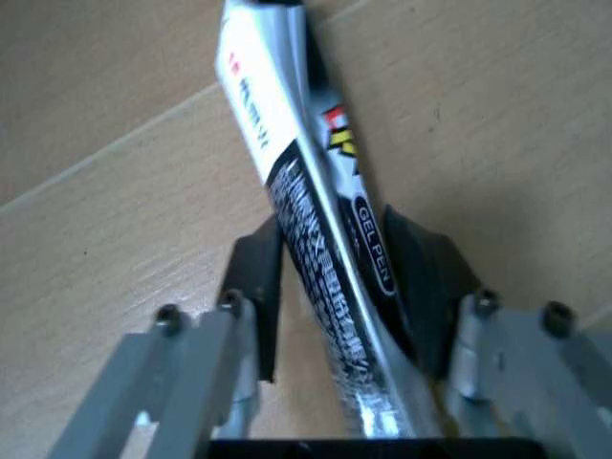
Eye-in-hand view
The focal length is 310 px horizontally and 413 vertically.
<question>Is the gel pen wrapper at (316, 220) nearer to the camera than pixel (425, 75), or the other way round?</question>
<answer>The gel pen wrapper at (316, 220).</answer>
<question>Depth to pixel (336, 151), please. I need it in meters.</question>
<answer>0.109 m.</answer>
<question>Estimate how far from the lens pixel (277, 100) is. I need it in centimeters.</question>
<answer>10.6 cm.</answer>
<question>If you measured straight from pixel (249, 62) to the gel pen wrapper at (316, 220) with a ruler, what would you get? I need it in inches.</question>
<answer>1.9 in.</answer>
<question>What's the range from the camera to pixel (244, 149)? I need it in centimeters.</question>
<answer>13.6 cm.</answer>
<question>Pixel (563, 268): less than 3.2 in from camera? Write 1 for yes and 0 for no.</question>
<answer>0</answer>
